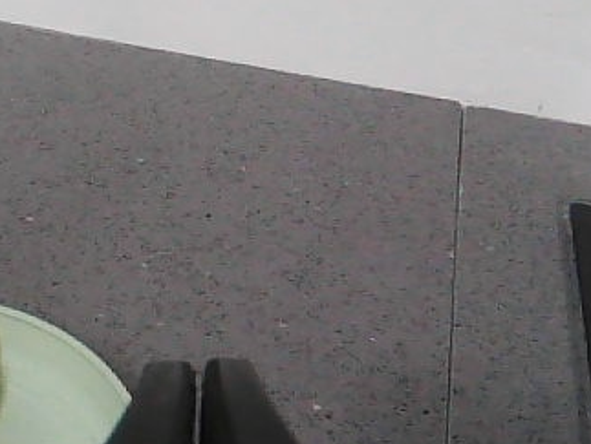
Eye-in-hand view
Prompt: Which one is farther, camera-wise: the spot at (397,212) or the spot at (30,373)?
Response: the spot at (397,212)

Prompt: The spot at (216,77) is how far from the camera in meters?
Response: 0.616 m

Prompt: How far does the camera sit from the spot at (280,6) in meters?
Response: 0.607 m

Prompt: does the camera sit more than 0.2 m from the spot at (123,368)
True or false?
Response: true

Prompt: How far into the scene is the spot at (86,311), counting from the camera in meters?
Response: 0.420 m

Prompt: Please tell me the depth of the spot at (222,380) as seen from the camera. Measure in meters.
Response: 0.112 m

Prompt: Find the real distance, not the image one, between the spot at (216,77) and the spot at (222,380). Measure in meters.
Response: 0.519 m

